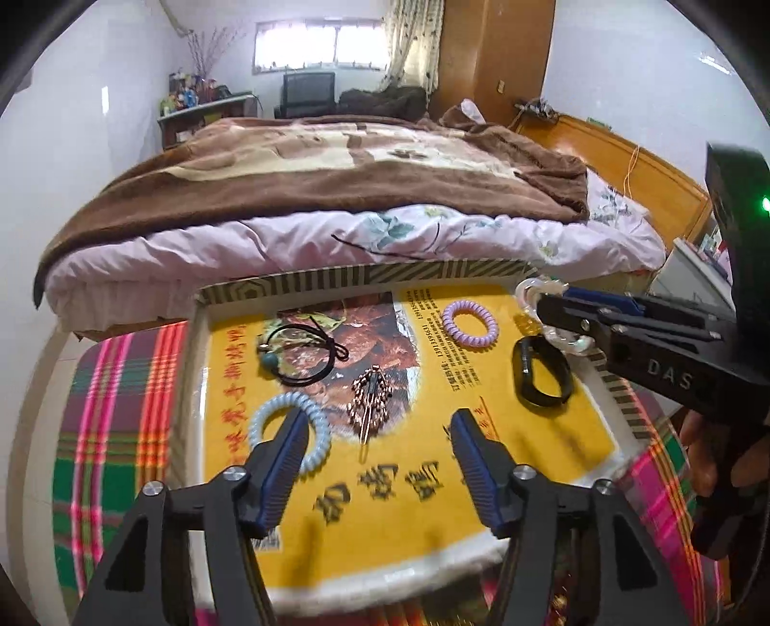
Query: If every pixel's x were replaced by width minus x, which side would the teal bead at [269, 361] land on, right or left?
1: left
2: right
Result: 2
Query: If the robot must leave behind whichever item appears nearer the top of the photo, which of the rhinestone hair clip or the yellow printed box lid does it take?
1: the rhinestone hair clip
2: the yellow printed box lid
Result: 2
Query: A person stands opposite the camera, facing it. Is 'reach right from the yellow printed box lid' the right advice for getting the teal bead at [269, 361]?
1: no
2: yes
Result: 2
